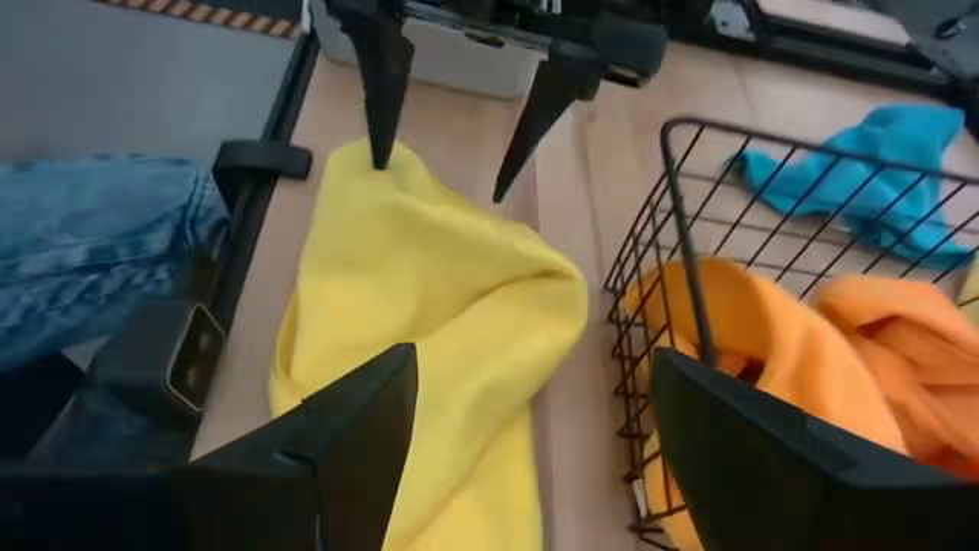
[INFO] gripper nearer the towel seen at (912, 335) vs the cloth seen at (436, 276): cloth
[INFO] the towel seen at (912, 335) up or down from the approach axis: down
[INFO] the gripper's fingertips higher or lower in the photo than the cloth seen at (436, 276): lower
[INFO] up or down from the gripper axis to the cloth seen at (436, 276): down
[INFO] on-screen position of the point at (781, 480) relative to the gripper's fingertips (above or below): below
